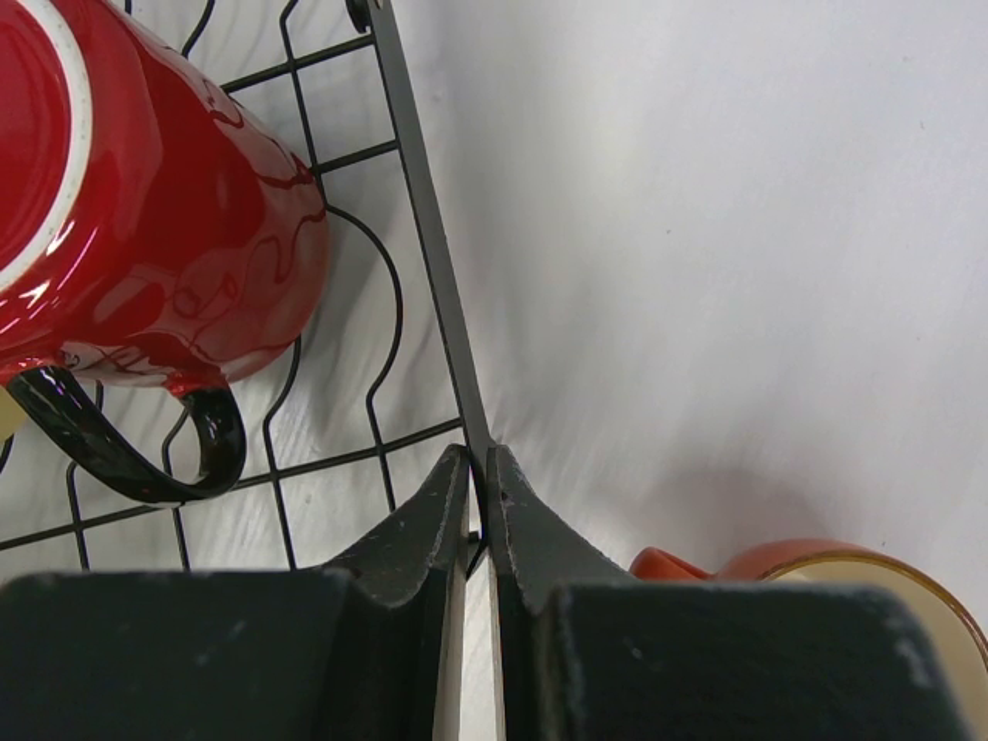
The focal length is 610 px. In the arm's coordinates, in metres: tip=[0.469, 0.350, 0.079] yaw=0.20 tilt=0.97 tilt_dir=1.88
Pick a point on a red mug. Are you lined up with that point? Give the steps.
Red mug: pixel (165, 235)
Going straight down, the gripper lands at: (505, 451)
Error right in the image: about -0.056 m
Error up in the image: about 0.044 m
Image right, in the arm's axes = (cos(yaw), sin(yaw)) = (cos(0.20), sin(0.20)) = (0.980, 0.199)
Image up, in the arm's axes = (-sin(yaw), cos(yaw)) = (-0.199, 0.980)
Move = error right * image right + error up * image up = -0.056 * (0.980, 0.199) + 0.044 * (-0.199, 0.980) = (-0.064, 0.032) m
Goal = tip + move = (0.469, 0.350) + (-0.064, 0.032) = (0.405, 0.382) m
Length of the move = sqrt((-0.064)^2 + 0.032^2) = 0.072 m
Lined up (within 0.02 m)? 0.072 >= 0.02, so no
